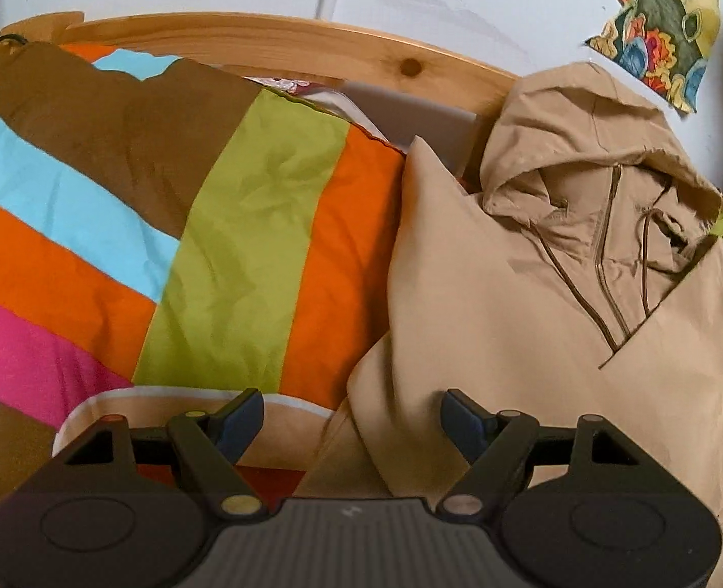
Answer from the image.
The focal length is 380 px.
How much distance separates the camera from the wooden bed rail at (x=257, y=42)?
31.3 cm.
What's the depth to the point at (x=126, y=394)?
14.2 cm.
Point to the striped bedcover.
(x=227, y=235)
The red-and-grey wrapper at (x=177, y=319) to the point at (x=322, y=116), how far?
Red-and-grey wrapper not visible.
